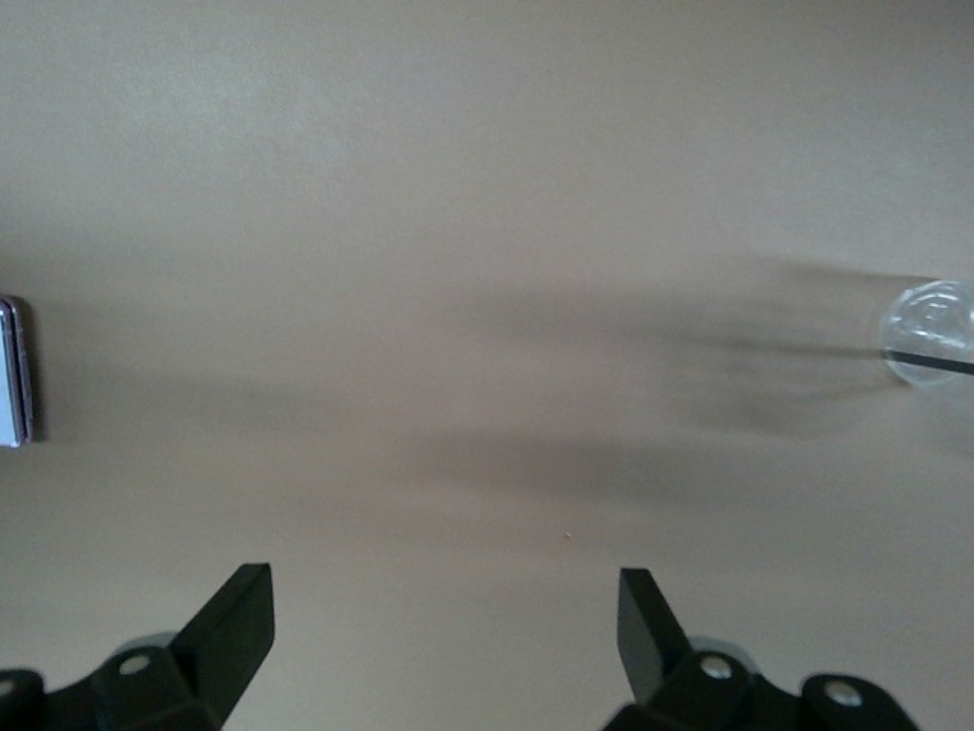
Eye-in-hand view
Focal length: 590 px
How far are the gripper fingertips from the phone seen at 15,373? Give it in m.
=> ~0.308 m
